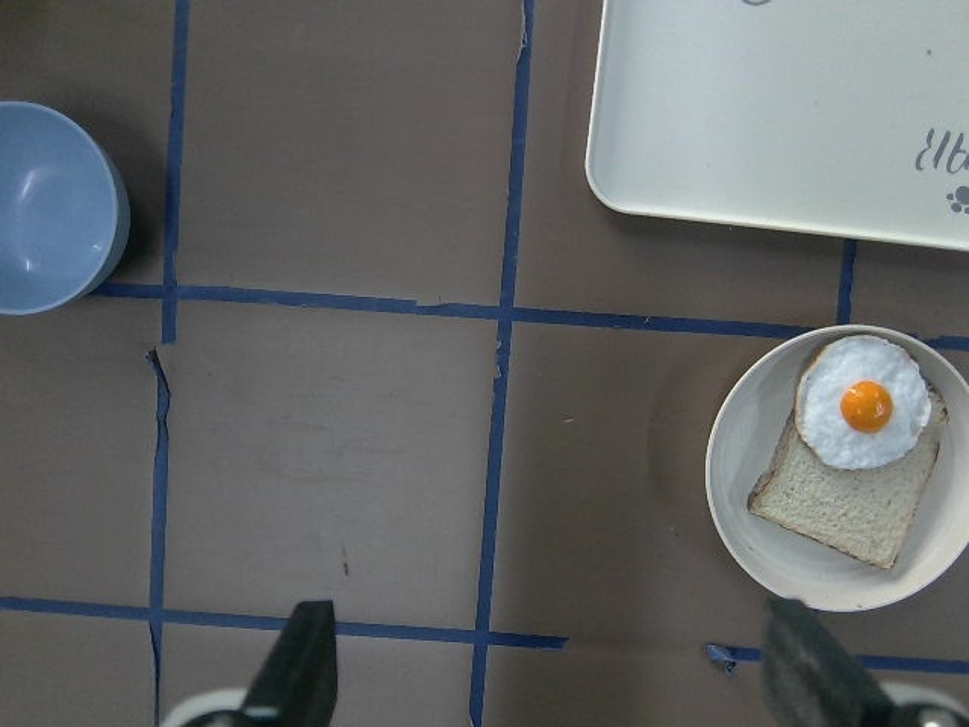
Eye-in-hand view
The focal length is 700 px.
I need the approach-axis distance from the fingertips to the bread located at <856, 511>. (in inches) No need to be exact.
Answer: 13 inches
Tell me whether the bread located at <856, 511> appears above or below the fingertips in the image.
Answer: above
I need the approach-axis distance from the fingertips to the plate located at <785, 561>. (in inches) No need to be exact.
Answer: 13 inches
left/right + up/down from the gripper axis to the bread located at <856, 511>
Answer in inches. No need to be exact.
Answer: right: 10 inches, down: 3 inches
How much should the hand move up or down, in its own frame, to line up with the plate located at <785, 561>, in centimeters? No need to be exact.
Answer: down: 12 centimeters
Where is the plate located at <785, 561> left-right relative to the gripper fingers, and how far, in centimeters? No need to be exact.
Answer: right: 20 centimeters
